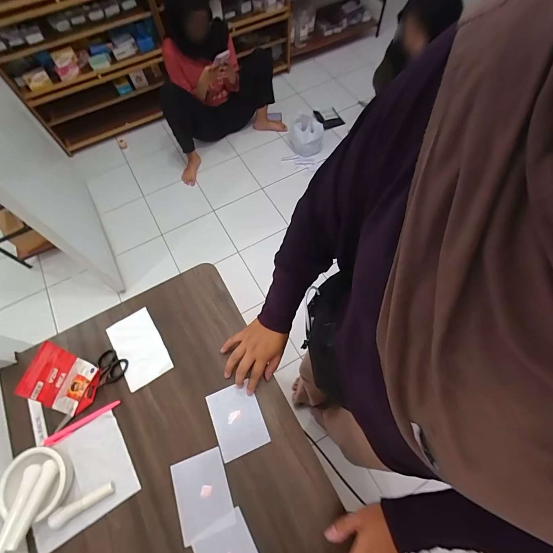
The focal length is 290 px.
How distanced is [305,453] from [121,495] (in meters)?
0.303

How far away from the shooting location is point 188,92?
5.240 feet

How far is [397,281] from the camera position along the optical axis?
0.218m

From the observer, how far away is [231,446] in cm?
49.7

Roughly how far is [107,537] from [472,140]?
2.209ft

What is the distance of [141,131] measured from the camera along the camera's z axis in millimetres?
1887

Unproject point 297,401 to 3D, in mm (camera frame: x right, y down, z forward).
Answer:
(82, 495, 1159)

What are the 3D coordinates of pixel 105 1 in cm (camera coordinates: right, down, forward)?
(-86.8, -139.7, 149.0)

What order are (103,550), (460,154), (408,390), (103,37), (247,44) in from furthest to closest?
(247,44), (103,37), (103,550), (408,390), (460,154)

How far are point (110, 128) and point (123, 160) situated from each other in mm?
305

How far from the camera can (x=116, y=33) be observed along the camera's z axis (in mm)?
1580

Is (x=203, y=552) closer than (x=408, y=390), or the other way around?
(x=408, y=390)

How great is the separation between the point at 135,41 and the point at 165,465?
208.5 cm

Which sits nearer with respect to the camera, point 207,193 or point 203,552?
point 203,552

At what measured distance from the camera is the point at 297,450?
19.40 inches

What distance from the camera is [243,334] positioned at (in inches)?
21.06

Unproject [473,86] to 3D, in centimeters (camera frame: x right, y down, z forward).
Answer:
(11.1, -10.6, 16.4)

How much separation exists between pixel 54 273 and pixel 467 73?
180.5cm

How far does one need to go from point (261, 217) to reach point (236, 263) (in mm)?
496

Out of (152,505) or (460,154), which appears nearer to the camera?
(460,154)

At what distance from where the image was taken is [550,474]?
170 mm

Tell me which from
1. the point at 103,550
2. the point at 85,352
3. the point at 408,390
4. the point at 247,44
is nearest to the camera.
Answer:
the point at 408,390

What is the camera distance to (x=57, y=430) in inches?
19.88
